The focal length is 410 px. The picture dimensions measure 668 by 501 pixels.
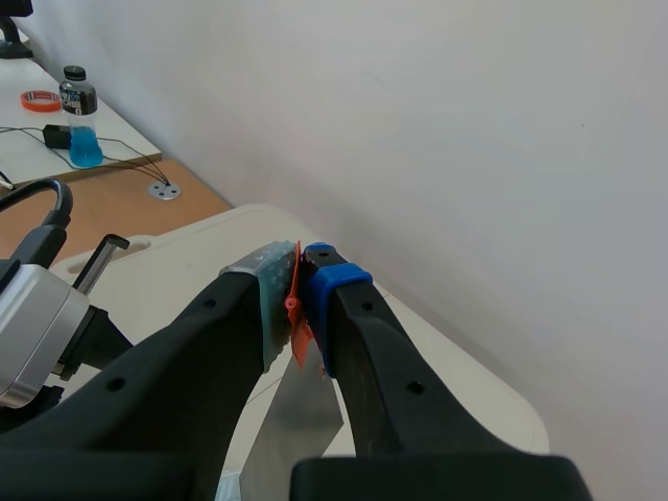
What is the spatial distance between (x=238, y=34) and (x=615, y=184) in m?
0.692

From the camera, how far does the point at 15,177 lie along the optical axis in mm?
869

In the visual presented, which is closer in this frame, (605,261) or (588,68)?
(588,68)

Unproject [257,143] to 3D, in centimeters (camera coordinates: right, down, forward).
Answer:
(-17.7, -22.4, 87.1)

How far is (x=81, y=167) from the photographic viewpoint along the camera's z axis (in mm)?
955

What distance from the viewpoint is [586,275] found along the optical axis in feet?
1.806

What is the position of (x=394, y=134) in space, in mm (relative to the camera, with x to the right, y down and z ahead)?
(86, -184, 657)

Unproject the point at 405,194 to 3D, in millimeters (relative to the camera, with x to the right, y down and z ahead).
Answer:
(109, -90, 687)

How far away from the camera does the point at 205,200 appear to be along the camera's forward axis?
100.0cm

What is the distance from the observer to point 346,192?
2.522 ft

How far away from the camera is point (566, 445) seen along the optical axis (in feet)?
2.195

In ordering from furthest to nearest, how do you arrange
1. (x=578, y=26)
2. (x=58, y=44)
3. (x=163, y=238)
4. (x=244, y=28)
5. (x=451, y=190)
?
(x=58, y=44)
(x=244, y=28)
(x=451, y=190)
(x=163, y=238)
(x=578, y=26)

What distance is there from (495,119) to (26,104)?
1.187m

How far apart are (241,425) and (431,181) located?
1.458ft

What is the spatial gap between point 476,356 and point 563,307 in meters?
0.187

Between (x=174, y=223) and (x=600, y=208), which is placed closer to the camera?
(x=600, y=208)

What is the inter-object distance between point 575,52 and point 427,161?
0.777ft

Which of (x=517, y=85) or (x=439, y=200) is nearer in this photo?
(x=517, y=85)

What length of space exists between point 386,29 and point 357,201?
289 millimetres

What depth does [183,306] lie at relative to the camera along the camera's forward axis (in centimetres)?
49.1

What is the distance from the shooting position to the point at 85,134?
3.071 ft

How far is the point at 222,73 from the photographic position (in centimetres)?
85.1

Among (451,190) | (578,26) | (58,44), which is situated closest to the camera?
(578,26)
